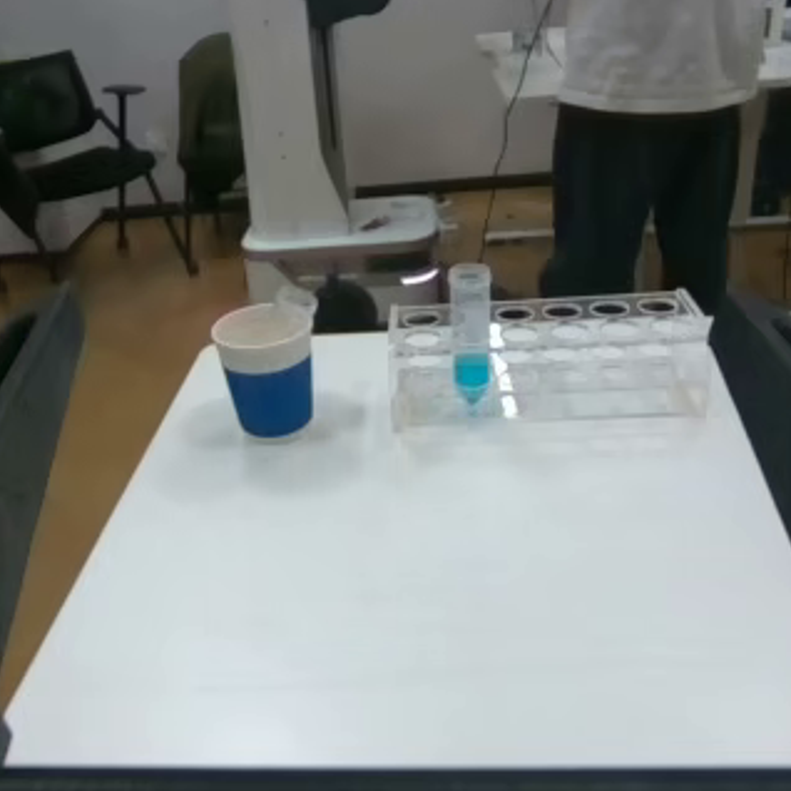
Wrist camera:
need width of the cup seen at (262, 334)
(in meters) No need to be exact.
0.07m

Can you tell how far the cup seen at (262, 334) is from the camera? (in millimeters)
634mm

